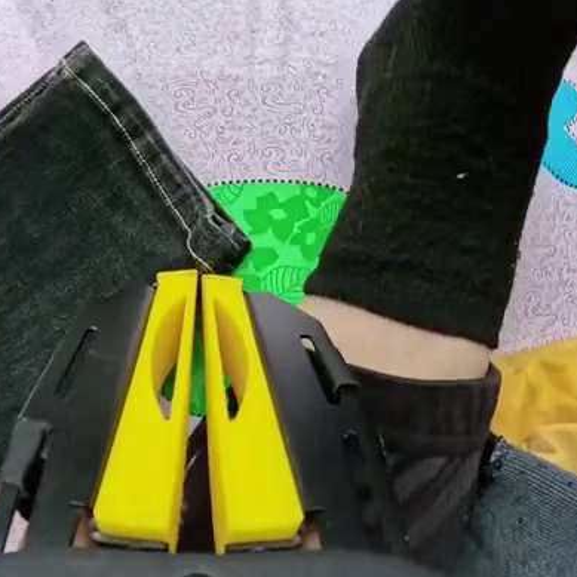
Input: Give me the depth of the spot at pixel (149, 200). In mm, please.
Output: The camera is 314 mm from the spot at pixel (149, 200).
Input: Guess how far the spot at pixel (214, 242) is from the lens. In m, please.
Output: Estimated at 0.319 m.
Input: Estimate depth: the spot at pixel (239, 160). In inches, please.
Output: 13.3 in, roughly.
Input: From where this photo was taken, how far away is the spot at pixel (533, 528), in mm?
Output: It's roughly 209 mm from the lens.
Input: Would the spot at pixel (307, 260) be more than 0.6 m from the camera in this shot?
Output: No.
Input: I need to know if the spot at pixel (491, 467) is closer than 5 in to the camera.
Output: No.
